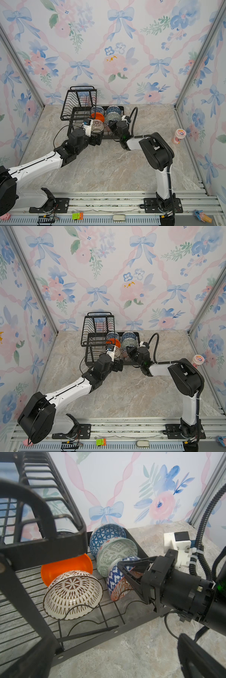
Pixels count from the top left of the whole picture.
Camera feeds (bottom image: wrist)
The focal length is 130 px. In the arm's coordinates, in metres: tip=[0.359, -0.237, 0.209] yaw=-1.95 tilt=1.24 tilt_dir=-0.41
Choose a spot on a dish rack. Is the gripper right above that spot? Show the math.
Dish rack: at (32, 552)
Where the gripper would land: (104, 677)
Gap right in the picture ≈ -0.055 m
Gap up in the picture ≈ 0.030 m
Picture right, in the arm's axes = (cos(yaw), sin(yaw)) = (cos(-1.95), sin(-1.95)) = (-0.370, -0.929)
Picture up, in the arm's axes = (-sin(yaw), cos(yaw)) = (0.929, -0.370)
Move = gap right * picture right + gap up * picture up = -0.055 * (-0.370, -0.929) + 0.030 * (0.929, -0.370) = (0.048, 0.040) m
New position = tip + move = (0.359, -0.237) + (0.048, 0.040) = (0.407, -0.197) m
Length of the move = sqrt(0.048^2 + 0.040^2) = 0.062 m
Lined up (within 0.02 m)? 0.062 >= 0.02, so no
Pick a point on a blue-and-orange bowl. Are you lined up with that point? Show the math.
Blue-and-orange bowl: at (113, 579)
Where the gripper would land: (104, 677)
Gap right in the picture ≈ 0.008 m
Gap up in the picture ≈ 0.143 m
Picture right, in the arm's axes = (cos(yaw), sin(yaw)) = (cos(-1.95), sin(-1.95)) = (-0.370, -0.929)
Picture up, in the arm's axes = (-sin(yaw), cos(yaw)) = (0.929, -0.370)
Move = gap right * picture right + gap up * picture up = 0.008 * (-0.370, -0.929) + 0.143 * (0.929, -0.370) = (0.130, -0.060) m
New position = tip + move = (0.359, -0.237) + (0.130, -0.060) = (0.489, -0.297) m
Length of the move = sqrt(0.130^2 + (-0.060)^2) = 0.143 m
Lined up (within 0.02 m)? 0.143 >= 0.02, so no
